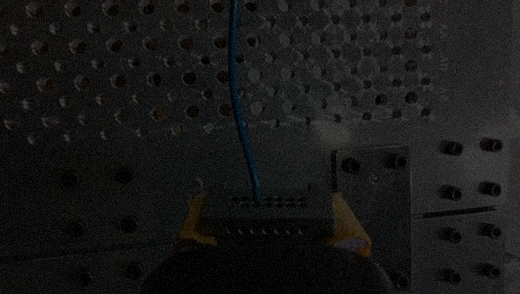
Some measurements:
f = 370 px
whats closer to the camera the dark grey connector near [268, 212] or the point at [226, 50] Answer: the dark grey connector near [268, 212]
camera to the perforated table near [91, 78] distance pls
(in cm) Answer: 21.2 cm
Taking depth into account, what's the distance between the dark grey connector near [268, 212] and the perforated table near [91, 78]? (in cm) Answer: 15.4 cm
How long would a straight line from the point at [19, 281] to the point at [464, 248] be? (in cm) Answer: 29.0 cm
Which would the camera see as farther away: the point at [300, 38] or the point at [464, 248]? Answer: the point at [464, 248]
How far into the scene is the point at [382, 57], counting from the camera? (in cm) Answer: 23.4 cm
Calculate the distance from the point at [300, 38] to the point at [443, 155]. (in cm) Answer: 12.3 cm
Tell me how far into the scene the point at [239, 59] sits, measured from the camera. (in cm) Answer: 22.4 cm
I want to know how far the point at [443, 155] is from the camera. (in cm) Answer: 24.8 cm
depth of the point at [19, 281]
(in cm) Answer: 22.1 cm
